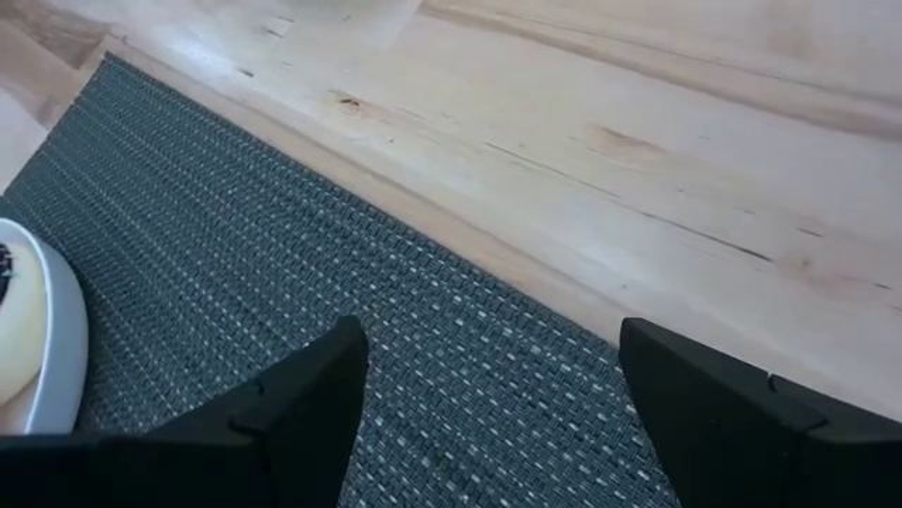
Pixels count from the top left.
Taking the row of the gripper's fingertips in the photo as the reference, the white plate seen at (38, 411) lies below it.
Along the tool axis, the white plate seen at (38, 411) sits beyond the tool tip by 0.05 m.
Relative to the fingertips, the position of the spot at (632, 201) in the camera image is higher.
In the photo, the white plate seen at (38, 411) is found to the left of the gripper.
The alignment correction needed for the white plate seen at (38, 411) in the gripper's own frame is 0.17 m left and 0.06 m down.
